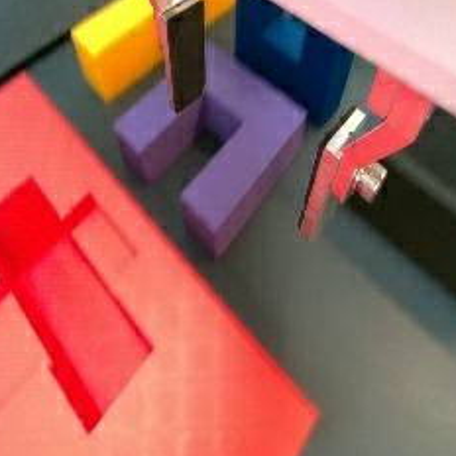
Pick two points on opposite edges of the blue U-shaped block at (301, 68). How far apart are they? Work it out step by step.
Real span ≈ 9.9 cm
Edge pixels: (237, 28), (340, 93)
Span in pixels = √((340 - 237)² + (93 - 28)²) = 122 px
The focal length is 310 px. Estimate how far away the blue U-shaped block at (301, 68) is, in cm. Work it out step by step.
Distance = focal length · real span / span in pixels = 310 · 9.9 / 122 = 25.2 cm
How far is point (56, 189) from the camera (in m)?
0.164
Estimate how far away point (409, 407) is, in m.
0.170
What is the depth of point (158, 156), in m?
0.224
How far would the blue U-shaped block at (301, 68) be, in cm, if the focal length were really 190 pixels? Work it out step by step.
Distance = focal length · real span / span in pixels = 190 · 9.9 / 122 = 15.4 cm
